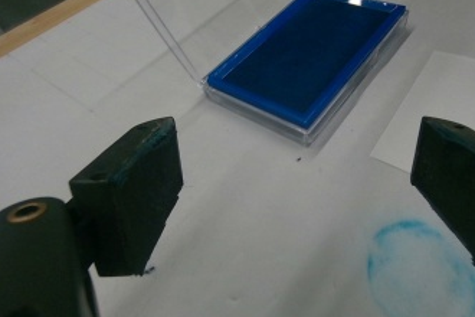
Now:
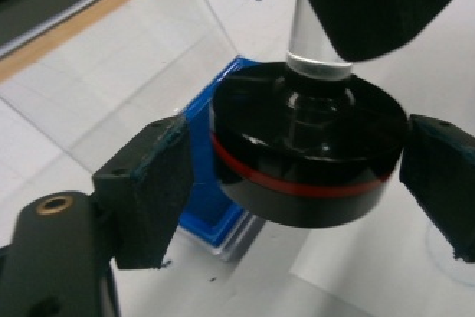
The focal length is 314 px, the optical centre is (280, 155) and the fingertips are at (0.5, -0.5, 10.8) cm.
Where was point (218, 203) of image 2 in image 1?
[308, 92]
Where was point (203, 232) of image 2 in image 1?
[293, 116]
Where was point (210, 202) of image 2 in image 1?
[300, 91]
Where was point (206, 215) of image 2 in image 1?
[295, 102]
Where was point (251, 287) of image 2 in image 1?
[333, 167]
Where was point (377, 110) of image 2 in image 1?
out of view
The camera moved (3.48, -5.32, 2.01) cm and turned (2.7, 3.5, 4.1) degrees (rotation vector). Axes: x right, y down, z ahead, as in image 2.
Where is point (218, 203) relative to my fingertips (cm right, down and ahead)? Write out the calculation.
In image 1: (308, 92)
Lens distortion: small
Without the rotation = (308, 92) rotated by (-2.7, -3.5, -4.1) degrees = (285, 106)
Shift in y = 106 - 203 = -97 px
Pixels from centre = 106 - 155 = -49 px
Depth = (focal length × move down - pixels from centre × move ahead) / shift = (314 × (-5.32) - (-49) × 2.01) / (-97) = (-1670.48 - (-98.49)) / (-97) = -1571.99 / (-97) = 16.2 cm
Right of the camera = (x - centre x) × depth / focal length = (218 - 280) × 16.2 / 314 = -3.2 cm
Down from the camera = (y - centre y) × depth / focal length = (203 - 155) × 16.2 / 314 = 2.5 cm
From the fingertips = (right, down, depth) - fingertips = (-3.2, 2.5, 16.2) - (0.5, -0.5, 10.8) = (-3.7, 3.0, 5.4) cm
Is that point where the fingertips would close? no
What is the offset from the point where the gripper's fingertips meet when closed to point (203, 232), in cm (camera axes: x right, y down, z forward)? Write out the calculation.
In image 1: (293, 116)
Lens distortion: small
Without the rotation = (293, 116) rotated by (-2.7, -3.5, -4.1) degrees = (272, 131)
Shift in y = 131 - 232 = -101 px
Pixels from centre = 131 - 155 = -24 px
Depth = (focal length × move down - pixels from centre × move ahead) / shift = (314 × (-5.32) - (-24) × 2.01) / (-101) = (-1670.48 - (-48.24)) / (-101) = -1622.24 / (-101) = 16.1 cm
Right of the camera = (x - centre x) × depth / focal length = (203 - 280) × 16.1 / 314 = -3.9 cm
Down from the camera = (y - centre y) × depth / focal length = (232 - 155) × 16.1 / 314 = 3.9 cm
From the fingertips = (right, down, depth) - fingertips = (-3.9, 3.9, 16.1) - (0.5, -0.5, 10.8) = (-4.4, 4.4, 5.3) cm
Is that point where the fingertips would close? no
